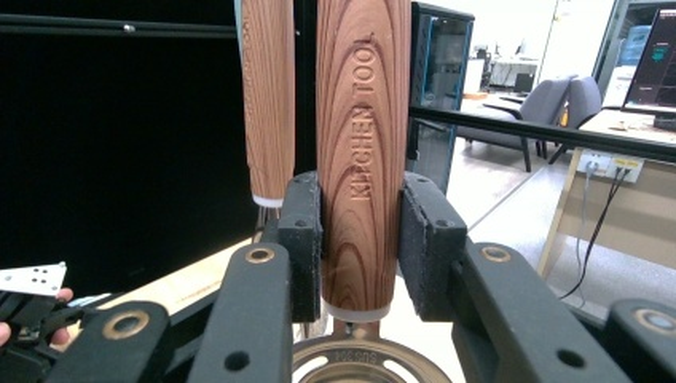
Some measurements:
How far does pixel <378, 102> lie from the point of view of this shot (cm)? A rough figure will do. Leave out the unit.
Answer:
8
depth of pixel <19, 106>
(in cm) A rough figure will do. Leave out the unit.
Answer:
82
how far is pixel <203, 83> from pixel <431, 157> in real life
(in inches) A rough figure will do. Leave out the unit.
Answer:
49
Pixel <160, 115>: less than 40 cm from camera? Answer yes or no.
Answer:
No
